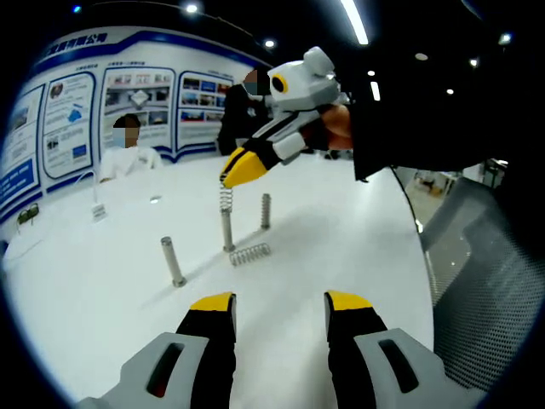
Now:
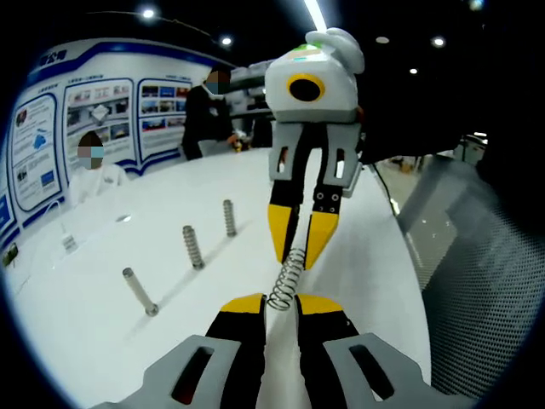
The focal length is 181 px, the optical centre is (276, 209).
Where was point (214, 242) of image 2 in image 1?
[246, 231]
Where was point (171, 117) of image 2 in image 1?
[210, 111]
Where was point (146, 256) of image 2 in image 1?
[179, 234]
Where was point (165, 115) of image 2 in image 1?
[204, 109]
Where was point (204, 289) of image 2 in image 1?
[234, 270]
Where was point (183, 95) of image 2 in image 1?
[224, 92]
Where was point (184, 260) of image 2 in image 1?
[216, 242]
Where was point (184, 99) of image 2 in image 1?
[224, 95]
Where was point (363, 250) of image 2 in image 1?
[384, 257]
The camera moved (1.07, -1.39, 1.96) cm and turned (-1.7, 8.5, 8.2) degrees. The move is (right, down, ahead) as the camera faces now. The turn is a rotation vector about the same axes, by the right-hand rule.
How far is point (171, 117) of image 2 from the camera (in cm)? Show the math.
In image 1: (210, 111)
Lens distortion: too large to triangulate
Depth ~ 194.1 cm
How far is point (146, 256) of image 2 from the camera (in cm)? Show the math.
In image 1: (179, 234)
Lens distortion: too large to triangulate
Depth ~ 21.8 cm
